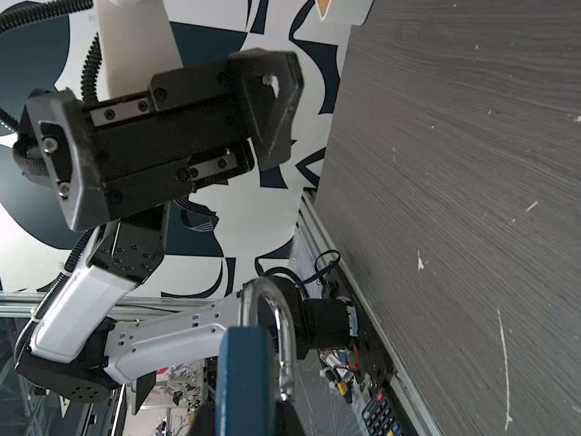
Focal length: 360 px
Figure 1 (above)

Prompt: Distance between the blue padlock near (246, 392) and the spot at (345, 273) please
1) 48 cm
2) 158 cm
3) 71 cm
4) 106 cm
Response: 1)

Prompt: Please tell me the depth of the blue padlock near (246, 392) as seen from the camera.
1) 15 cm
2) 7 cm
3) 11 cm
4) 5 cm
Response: 2)

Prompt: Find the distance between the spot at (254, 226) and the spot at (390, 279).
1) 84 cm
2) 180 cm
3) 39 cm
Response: 3)

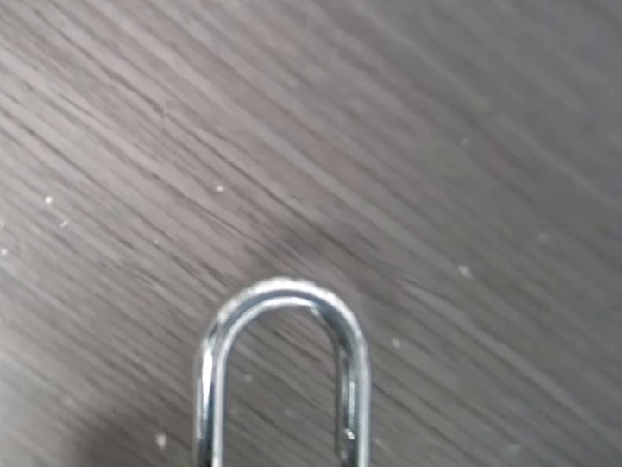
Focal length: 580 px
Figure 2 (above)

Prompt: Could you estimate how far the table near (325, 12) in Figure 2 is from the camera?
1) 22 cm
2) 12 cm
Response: 2)

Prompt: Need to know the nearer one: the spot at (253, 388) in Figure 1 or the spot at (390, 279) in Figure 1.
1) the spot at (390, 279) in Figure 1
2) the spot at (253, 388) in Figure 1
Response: 2)

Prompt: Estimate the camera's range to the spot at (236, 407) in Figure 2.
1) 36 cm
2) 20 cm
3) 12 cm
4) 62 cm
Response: 3)

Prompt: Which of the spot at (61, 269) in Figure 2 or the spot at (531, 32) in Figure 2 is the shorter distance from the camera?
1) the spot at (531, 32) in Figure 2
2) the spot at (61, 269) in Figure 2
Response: 2)

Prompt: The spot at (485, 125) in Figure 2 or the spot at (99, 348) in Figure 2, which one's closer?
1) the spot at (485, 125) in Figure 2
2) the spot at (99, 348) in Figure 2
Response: 2)

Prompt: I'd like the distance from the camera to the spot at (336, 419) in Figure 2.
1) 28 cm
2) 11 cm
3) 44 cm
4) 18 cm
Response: 2)

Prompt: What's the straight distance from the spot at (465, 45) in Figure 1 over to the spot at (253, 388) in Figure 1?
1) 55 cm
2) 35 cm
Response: 2)

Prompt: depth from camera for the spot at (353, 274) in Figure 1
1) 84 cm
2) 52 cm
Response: 2)

